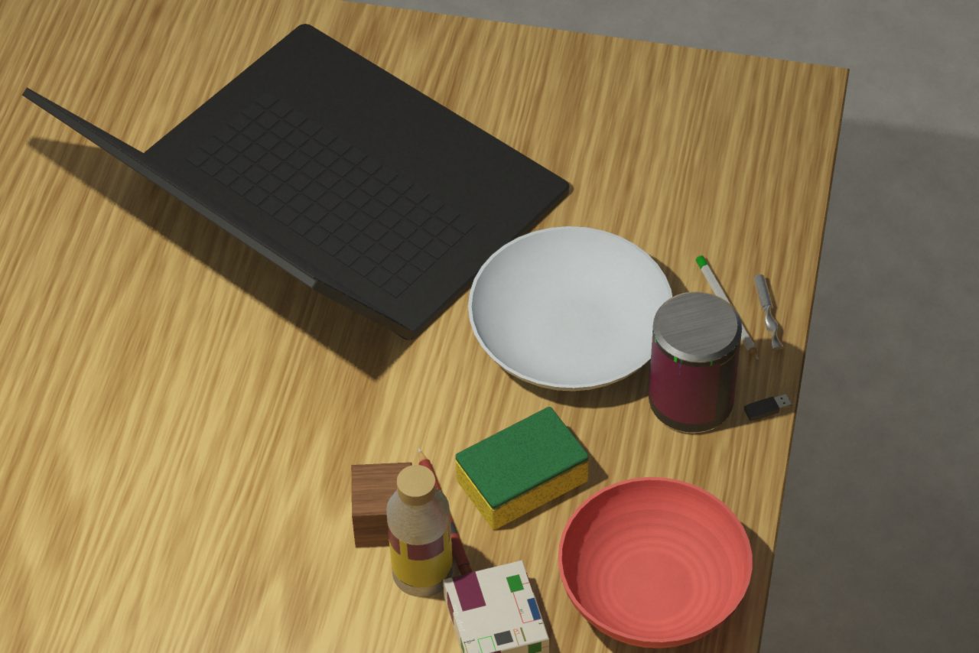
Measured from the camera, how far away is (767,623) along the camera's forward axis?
281.9cm

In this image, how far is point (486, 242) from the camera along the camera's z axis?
85.13 inches

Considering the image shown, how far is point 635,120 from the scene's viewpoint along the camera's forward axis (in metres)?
2.268

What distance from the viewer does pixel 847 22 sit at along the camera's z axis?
342.5 centimetres

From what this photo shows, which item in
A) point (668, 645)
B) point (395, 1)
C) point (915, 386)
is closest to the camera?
point (668, 645)

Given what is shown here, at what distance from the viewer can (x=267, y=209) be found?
2189 millimetres

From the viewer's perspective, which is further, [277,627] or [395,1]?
[395,1]

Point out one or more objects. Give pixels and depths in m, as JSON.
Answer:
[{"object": "bottle", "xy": [419, 533], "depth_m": 1.874}]

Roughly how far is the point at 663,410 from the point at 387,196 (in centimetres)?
35.1

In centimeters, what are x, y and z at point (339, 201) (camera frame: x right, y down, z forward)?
(-13.9, -11.5, 219.4)

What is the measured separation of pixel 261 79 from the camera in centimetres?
229.2

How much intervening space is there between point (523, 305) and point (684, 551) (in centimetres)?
29.1

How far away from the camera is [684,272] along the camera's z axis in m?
2.153

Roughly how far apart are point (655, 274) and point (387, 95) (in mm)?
345

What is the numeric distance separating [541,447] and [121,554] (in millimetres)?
360

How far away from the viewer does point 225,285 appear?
84.73 inches

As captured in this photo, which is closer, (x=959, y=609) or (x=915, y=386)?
(x=959, y=609)

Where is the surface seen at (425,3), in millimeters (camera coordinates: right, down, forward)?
(-93, -471, 3463)
